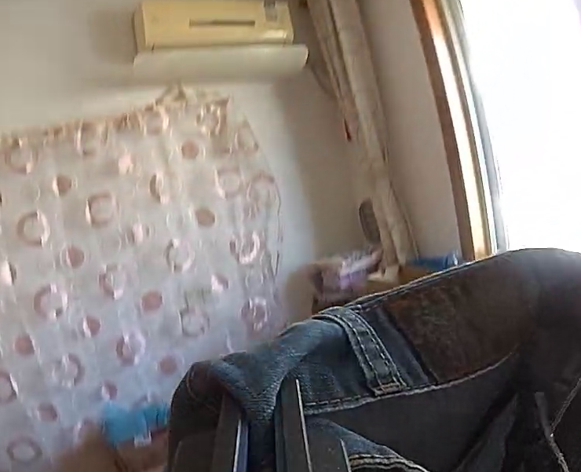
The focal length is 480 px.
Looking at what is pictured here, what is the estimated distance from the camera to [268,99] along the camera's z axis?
2391mm

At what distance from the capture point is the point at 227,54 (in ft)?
7.016

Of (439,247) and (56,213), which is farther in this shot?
(439,247)

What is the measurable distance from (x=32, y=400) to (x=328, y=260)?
5.026 ft

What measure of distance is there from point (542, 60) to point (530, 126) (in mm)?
294

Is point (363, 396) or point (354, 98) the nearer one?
point (363, 396)

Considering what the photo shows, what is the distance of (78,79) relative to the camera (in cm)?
193.3

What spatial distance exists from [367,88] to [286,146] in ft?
1.646

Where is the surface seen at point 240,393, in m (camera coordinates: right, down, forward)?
(-0.011, 0.036, 0.107)

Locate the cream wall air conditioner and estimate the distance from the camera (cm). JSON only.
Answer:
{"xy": [212, 21], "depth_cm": 209.5}

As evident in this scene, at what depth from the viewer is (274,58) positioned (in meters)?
2.279

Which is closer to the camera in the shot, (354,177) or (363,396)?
(363,396)

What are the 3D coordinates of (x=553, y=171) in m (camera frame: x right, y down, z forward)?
(1.084, -0.284, 1.790)

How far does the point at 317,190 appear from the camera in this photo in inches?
98.85

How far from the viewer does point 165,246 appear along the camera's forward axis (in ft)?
6.874

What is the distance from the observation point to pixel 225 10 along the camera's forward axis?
2131mm

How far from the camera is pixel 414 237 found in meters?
2.283

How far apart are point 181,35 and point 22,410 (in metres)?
1.780

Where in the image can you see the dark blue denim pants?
(471,371)
